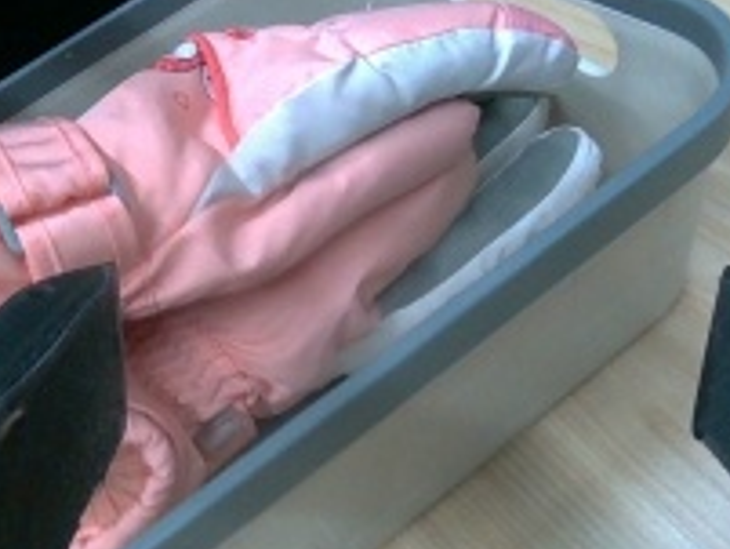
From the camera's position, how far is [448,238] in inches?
8.88

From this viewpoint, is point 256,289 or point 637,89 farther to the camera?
point 637,89

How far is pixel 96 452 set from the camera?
86 millimetres

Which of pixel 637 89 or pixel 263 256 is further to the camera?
pixel 637 89

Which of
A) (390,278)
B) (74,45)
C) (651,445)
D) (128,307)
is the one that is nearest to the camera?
(128,307)

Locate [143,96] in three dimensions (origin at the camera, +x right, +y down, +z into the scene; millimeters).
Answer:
(-50, -40, 175)

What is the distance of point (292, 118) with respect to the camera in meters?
0.179

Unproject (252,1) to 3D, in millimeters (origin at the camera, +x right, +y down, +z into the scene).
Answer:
(-44, -106, 306)

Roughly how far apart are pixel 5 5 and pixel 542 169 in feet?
3.512

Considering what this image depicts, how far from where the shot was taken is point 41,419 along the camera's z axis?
72 mm

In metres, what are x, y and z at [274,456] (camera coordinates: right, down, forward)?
(-0.018, 0.036, 0.154)

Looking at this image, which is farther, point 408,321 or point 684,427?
point 684,427

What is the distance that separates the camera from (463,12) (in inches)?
7.99

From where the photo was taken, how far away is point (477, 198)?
236 mm

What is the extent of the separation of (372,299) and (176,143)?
0.064 m

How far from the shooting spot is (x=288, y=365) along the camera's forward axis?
0.186 meters

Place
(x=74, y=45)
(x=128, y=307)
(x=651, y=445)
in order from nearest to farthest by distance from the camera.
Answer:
(x=128, y=307), (x=651, y=445), (x=74, y=45)

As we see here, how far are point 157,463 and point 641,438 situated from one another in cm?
13.9

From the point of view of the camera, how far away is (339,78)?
0.600 ft

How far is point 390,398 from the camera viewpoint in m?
0.164

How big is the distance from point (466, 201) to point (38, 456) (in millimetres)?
176

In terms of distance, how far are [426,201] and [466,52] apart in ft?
0.125

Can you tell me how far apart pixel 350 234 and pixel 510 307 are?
0.045 m
